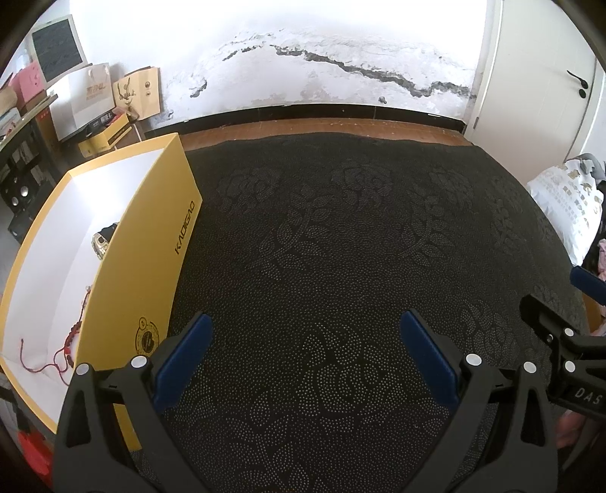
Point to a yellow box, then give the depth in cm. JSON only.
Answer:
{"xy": [152, 243], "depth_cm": 17.8}

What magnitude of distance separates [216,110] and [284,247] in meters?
1.487

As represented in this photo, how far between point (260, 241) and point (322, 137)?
0.250 m

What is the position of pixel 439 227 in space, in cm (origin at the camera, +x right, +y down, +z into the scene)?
(17.7, -2.4, 26.8)

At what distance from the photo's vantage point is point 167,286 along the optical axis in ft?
0.667

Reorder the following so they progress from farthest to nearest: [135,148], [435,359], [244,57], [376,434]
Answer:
[244,57] → [135,148] → [376,434] → [435,359]

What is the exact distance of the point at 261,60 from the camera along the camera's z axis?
105.5 cm

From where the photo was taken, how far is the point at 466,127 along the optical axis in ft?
4.437

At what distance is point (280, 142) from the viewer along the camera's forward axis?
38.4 centimetres

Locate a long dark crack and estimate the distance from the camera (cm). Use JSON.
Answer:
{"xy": [371, 72], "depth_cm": 115.1}

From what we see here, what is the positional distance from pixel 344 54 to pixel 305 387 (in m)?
1.586

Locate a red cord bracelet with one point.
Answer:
(66, 345)

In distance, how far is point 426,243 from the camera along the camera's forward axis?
0.253 m

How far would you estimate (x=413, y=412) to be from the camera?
0.148 m

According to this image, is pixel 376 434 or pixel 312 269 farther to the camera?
pixel 312 269

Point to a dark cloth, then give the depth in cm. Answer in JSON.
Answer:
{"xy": [341, 247], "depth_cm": 25.1}

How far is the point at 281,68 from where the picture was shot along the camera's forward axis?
43.87 inches

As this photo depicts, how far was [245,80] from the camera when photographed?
115.4 centimetres

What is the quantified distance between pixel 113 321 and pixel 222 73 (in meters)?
1.526

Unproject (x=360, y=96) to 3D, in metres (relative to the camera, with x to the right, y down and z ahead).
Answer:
(0.378, -0.997, 1.293)

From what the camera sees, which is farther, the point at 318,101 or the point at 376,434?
the point at 318,101
